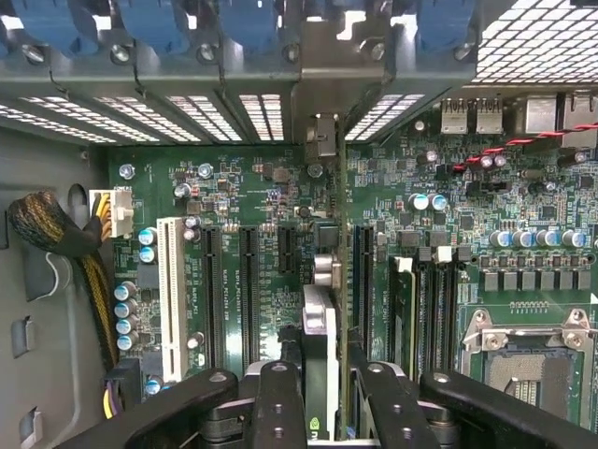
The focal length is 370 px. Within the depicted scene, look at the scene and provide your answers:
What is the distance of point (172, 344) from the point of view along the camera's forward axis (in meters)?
0.191

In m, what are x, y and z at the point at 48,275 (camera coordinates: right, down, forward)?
(-0.104, 0.019, 0.152)

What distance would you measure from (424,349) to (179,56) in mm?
188

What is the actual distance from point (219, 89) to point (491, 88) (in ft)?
0.420

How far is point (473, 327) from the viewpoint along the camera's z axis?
0.675 feet

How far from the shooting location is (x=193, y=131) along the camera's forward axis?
15.7 centimetres

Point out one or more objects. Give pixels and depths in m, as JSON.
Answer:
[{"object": "motherboard", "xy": [466, 215], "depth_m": 0.200}, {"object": "gpu", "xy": [320, 355], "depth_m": 0.124}]

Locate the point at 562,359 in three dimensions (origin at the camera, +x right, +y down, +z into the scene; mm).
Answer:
(150, 74, 206)

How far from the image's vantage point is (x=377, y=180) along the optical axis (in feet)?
0.652

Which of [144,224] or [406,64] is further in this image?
[144,224]

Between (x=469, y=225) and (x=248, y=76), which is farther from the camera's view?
(x=469, y=225)

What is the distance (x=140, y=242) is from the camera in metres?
0.192

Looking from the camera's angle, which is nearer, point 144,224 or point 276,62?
point 276,62

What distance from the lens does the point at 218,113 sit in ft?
0.411

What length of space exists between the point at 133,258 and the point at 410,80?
0.168 metres

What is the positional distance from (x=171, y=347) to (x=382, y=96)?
0.160 metres

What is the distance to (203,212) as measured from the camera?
7.81 inches

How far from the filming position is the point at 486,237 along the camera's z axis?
0.664 ft
